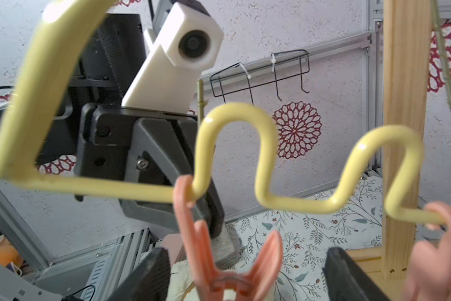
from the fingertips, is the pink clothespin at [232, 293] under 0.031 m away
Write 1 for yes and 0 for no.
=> 1
